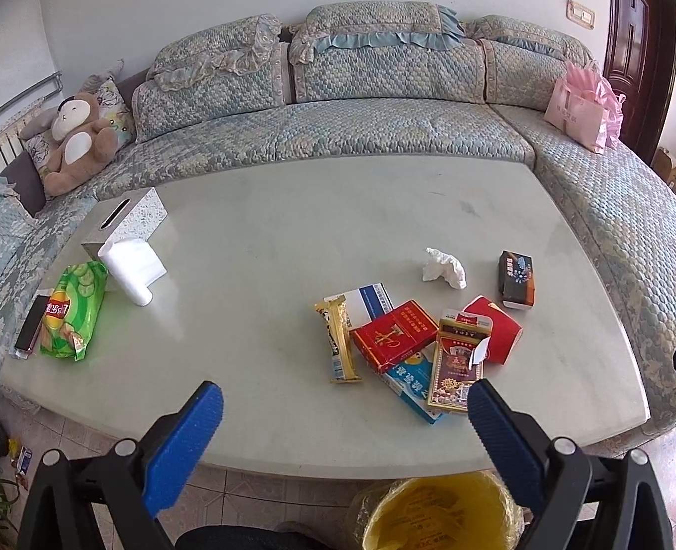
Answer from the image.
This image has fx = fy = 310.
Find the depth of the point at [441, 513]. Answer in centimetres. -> That's 52.0 centimetres.
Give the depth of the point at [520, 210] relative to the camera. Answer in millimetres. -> About 544 millimetres from the camera.
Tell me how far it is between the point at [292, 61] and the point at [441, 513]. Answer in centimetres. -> It comes to 175.6 centimetres.
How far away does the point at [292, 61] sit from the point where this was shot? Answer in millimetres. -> Maybe 1188 millimetres.
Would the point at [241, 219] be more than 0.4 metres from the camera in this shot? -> yep
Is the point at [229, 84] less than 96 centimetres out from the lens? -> nope
